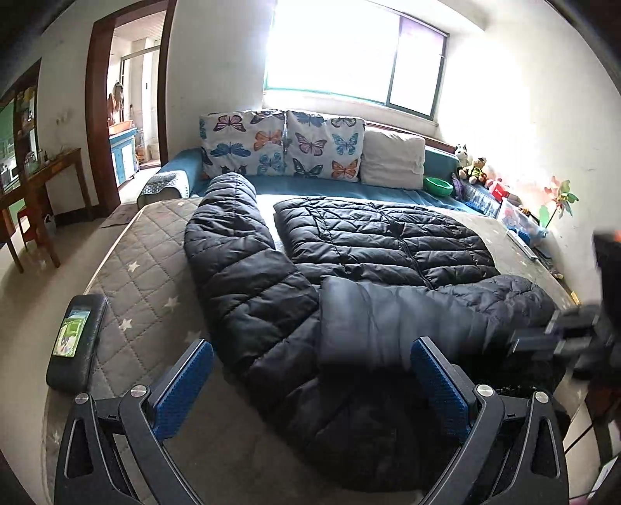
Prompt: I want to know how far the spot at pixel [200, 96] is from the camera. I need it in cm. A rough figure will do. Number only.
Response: 126

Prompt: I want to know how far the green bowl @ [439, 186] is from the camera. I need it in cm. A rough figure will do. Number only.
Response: 168

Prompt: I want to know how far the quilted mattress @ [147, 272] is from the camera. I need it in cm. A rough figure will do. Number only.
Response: 32

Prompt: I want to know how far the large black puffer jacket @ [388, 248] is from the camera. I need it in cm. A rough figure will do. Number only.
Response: 39

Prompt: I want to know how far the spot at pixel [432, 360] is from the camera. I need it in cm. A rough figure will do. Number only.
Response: 9

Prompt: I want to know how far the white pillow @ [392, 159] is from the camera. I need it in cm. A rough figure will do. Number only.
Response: 163

